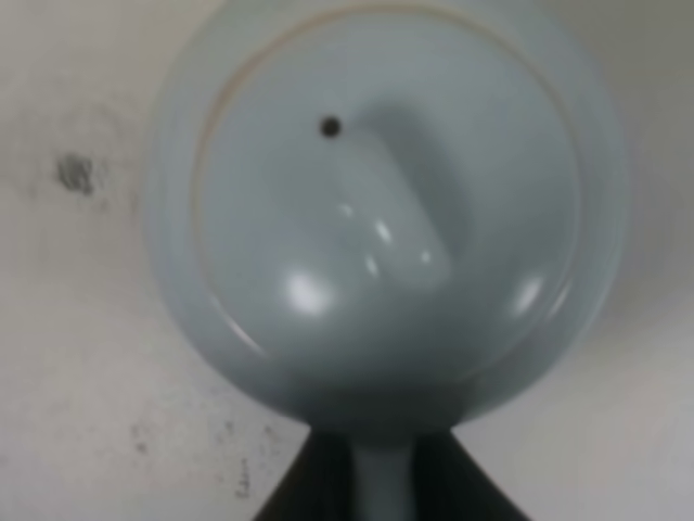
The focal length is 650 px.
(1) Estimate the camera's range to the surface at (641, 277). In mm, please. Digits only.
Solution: 163
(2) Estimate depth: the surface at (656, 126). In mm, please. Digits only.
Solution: 157
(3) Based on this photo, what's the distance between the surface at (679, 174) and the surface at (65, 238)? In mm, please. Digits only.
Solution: 151
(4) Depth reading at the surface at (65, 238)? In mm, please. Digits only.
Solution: 164
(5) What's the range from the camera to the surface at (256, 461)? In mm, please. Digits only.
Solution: 172
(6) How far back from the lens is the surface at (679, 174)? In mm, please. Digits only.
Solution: 159
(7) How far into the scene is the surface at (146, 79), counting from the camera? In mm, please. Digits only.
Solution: 157
